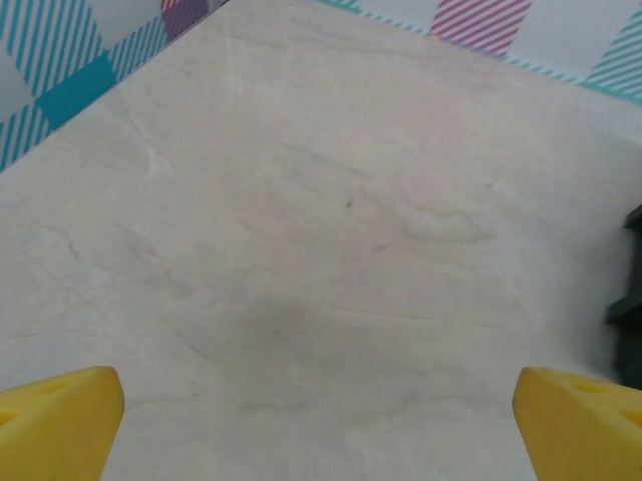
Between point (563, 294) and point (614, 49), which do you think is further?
point (614, 49)

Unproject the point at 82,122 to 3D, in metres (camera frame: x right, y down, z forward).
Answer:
(-0.180, -0.092, 0.302)

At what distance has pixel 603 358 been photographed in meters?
0.23

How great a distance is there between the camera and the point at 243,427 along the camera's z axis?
0.636ft

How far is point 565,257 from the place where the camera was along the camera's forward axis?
0.891 feet

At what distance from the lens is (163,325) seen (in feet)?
0.72

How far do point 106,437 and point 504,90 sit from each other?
41.5cm

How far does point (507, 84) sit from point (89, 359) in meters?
0.41

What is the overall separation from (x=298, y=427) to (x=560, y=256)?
0.693 feet

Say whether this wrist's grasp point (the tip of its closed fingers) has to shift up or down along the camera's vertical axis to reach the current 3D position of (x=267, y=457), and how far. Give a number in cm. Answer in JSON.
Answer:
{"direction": "down", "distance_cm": 6.8}

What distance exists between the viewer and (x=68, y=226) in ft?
0.82

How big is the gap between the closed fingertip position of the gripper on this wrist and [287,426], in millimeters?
119

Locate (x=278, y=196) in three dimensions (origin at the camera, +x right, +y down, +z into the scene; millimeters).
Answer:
(-26, -32, 278)

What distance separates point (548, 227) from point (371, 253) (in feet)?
0.45

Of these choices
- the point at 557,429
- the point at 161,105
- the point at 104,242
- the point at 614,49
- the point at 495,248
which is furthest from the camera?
the point at 614,49

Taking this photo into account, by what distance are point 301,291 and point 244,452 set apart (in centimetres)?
9.1

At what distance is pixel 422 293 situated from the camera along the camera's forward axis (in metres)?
0.25

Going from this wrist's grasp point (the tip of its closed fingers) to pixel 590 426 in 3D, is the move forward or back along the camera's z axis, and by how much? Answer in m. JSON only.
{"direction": "back", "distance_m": 0.023}

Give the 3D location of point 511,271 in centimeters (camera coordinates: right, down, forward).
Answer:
(13.1, 2.0, 26.1)

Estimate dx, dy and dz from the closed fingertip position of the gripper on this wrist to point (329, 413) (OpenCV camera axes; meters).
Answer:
(0.007, 0.053, 0.109)

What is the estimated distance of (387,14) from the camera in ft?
1.46

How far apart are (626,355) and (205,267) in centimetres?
24.7

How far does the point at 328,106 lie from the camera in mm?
338

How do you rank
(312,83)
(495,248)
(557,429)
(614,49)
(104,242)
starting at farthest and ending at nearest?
1. (614,49)
2. (312,83)
3. (495,248)
4. (104,242)
5. (557,429)

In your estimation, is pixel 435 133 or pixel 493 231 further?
pixel 435 133

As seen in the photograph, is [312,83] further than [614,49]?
No

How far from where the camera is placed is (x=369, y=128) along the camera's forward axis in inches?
12.91
